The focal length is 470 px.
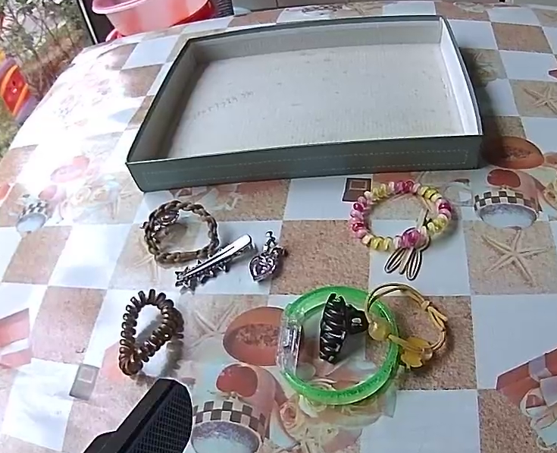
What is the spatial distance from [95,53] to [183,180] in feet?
1.239

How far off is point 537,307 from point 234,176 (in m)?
0.252

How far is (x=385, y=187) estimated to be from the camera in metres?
0.345

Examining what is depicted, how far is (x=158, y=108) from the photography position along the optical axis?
44.0 centimetres

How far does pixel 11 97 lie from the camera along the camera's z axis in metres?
1.092

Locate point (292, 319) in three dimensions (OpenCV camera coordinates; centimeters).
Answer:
(0.7, 5.6, 28.0)

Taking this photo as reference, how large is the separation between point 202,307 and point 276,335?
59 mm

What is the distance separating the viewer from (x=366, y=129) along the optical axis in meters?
0.394

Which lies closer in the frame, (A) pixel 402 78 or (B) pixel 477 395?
(B) pixel 477 395

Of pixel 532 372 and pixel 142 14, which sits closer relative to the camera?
pixel 532 372

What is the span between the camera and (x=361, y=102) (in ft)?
1.378

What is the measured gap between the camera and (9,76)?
42.01 inches

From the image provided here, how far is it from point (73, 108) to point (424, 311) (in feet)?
1.618

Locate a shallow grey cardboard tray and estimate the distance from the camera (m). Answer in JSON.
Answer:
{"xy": [308, 165], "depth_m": 0.365}

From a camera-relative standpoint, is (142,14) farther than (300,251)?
Yes

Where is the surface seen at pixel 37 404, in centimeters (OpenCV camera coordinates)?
(-18.5, 12.3, 29.4)

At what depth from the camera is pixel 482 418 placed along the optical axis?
0.743 ft

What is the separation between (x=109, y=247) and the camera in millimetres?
375
